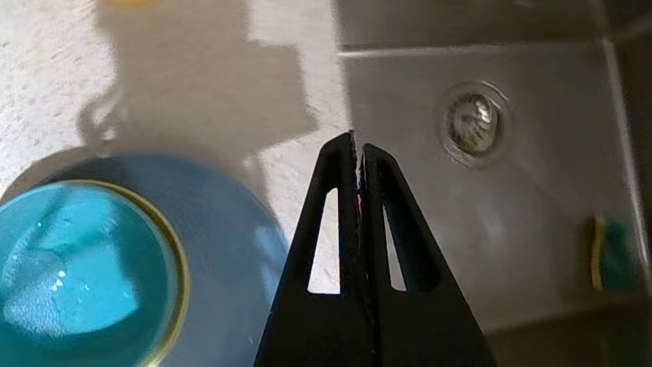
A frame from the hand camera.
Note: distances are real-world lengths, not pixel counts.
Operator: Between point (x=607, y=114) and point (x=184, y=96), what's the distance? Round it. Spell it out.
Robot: sixty-four centimetres
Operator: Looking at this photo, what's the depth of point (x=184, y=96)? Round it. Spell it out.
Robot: thirty-three centimetres
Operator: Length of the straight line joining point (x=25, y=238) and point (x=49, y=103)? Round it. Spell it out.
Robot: nine centimetres
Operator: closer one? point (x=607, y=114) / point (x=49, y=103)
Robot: point (x=49, y=103)
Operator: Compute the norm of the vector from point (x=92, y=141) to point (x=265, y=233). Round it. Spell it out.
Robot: thirteen centimetres
